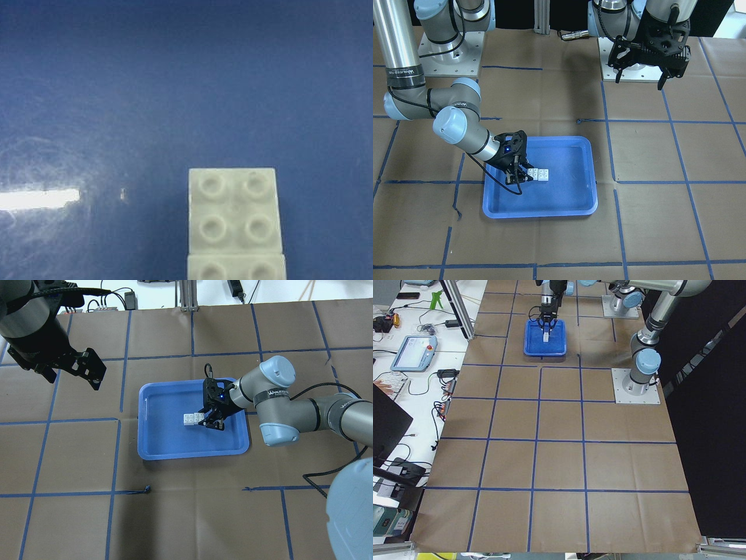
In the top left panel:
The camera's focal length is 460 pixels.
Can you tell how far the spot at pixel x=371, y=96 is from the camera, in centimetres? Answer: Somewhere near 20.6 centimetres.
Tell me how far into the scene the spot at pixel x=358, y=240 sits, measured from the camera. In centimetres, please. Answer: That's 17.5 centimetres.
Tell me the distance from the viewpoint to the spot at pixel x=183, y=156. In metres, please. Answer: It's 0.193 metres away.
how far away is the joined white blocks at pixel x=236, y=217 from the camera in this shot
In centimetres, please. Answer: Somewhere near 15.5 centimetres.
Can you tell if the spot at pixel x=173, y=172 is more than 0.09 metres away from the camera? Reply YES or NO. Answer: YES.
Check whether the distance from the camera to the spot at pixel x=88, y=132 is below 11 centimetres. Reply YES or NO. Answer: NO.
